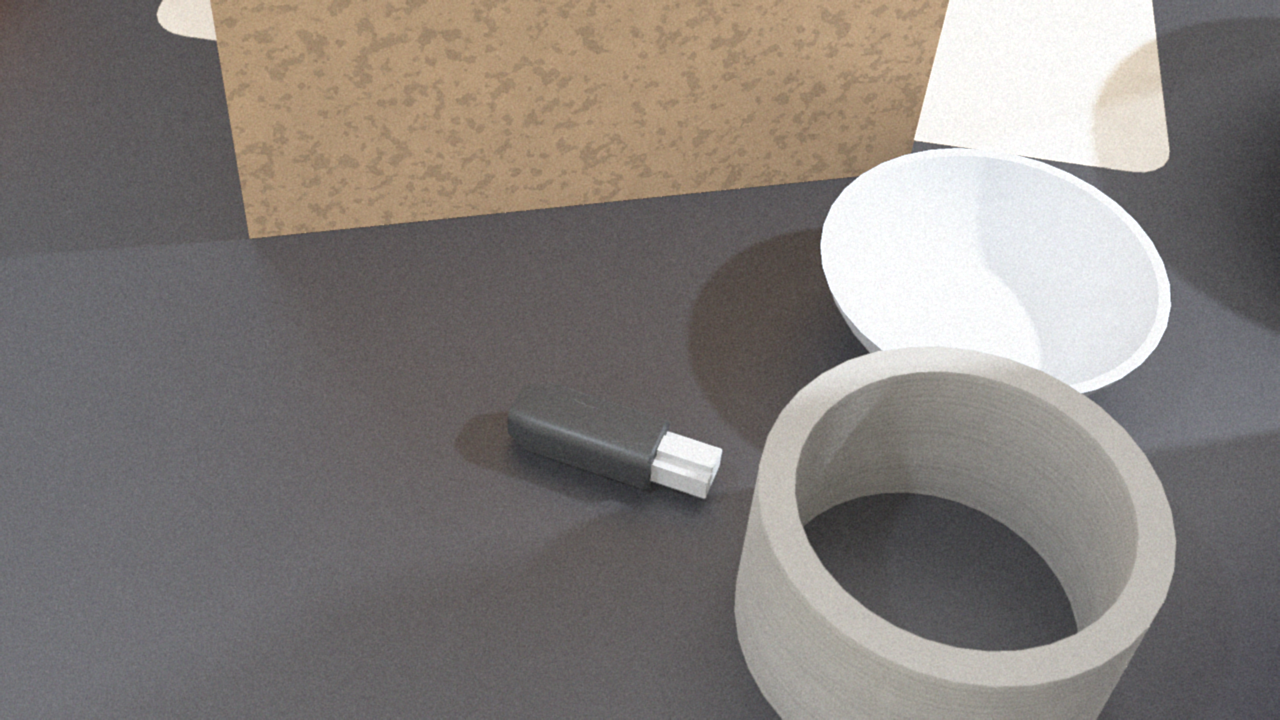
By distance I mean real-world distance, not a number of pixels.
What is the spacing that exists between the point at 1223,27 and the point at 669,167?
221 millimetres

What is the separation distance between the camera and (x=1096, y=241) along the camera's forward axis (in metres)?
0.452

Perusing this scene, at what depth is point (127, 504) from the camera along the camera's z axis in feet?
1.294

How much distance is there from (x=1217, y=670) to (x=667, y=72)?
0.212 m

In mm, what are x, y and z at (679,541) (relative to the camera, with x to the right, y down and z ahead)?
(10, 45, 398)

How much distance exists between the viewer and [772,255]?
46.7cm

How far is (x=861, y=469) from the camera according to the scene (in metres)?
0.401

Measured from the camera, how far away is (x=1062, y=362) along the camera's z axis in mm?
439

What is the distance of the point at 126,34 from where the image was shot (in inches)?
20.27

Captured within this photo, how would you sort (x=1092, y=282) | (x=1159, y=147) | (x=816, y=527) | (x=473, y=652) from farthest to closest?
(x=1159, y=147) → (x=1092, y=282) → (x=816, y=527) → (x=473, y=652)

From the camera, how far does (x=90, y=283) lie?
1.451ft

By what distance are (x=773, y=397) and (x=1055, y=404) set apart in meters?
0.085

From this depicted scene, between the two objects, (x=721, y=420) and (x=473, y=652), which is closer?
(x=473, y=652)

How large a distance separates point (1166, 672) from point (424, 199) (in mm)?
238

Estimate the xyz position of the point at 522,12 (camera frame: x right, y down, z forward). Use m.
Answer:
(-0.031, -0.091, 0.419)

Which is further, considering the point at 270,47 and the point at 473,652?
the point at 270,47

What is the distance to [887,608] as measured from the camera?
389 mm
